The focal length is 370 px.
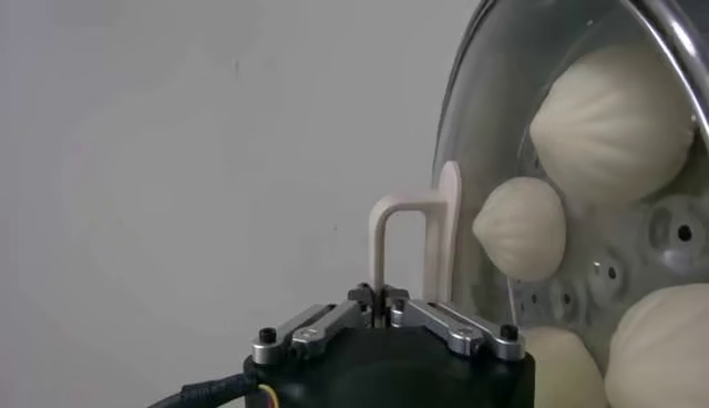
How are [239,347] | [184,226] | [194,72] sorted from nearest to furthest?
[194,72] < [184,226] < [239,347]

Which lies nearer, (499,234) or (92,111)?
(499,234)

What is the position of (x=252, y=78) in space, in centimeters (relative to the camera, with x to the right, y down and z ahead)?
(-14.5, -17.6, 49.6)

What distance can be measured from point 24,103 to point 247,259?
37.0 cm

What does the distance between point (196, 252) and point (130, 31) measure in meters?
0.315

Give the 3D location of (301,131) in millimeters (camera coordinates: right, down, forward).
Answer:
(-79, -107, 512)

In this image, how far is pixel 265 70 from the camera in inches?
19.46

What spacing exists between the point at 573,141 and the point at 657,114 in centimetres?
3.2

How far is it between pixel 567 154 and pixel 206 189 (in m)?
0.477

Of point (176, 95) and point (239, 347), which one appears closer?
point (176, 95)

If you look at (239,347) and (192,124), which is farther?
(239,347)

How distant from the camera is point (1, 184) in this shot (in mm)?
519

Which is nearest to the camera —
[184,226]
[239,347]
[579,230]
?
[579,230]

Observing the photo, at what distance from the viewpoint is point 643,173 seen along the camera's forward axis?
156 millimetres

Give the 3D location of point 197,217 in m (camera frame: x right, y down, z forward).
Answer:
(-0.237, 0.015, 0.536)

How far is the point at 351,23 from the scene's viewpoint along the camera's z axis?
1.599 feet

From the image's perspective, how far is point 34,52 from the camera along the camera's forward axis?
48.2 centimetres

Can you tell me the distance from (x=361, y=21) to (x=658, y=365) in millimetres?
484

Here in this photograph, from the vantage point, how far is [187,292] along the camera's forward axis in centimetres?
56.1

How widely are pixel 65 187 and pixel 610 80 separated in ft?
2.123

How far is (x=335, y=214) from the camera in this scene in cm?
53.9

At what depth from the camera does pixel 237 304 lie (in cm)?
56.7

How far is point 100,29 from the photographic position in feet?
1.568
